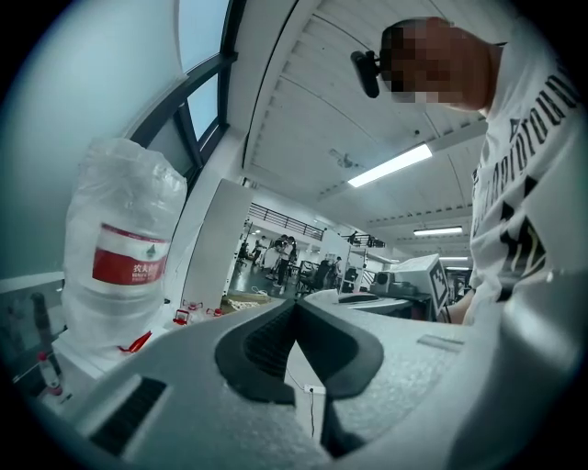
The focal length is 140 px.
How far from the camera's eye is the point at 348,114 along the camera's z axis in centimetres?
125.1

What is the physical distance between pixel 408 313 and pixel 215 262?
1.57m

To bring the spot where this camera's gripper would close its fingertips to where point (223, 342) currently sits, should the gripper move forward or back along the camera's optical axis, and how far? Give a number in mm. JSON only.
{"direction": "back", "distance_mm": 64}

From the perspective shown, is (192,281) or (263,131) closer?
(192,281)

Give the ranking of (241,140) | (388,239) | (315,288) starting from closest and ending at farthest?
(241,140), (315,288), (388,239)

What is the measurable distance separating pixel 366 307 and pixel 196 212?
1.63 m

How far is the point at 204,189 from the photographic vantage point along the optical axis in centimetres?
133.5

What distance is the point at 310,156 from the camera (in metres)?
2.16

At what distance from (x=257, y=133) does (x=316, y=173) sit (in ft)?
4.25

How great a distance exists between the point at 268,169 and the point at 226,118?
1.49 metres

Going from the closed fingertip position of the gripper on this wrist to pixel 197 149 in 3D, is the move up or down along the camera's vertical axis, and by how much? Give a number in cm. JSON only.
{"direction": "up", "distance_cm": 84.5}

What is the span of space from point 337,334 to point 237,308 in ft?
5.93

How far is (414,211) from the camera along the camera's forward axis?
2617 mm

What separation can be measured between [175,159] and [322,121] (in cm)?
167.7

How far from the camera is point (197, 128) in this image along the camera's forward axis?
106.0 cm

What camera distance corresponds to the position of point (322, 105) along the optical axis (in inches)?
48.90

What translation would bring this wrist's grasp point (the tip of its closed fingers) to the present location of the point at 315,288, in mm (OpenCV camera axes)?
(563, 1425, 3388)

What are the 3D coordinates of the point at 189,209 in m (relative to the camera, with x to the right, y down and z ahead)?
(-1.098, -0.244, 1.257)

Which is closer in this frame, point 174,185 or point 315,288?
point 174,185

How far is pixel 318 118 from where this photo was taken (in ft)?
4.72

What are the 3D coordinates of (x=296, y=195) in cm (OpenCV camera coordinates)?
(5.7, -91.4, 328.0)

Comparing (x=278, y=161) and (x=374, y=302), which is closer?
(x=374, y=302)

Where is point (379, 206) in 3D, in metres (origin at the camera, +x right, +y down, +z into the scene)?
(2.044, -0.639, 2.973)

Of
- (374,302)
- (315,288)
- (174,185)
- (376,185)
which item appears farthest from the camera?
(315,288)

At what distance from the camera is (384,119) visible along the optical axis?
114.2 cm

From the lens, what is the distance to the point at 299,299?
4.16 inches

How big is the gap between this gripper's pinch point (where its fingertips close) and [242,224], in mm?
1512
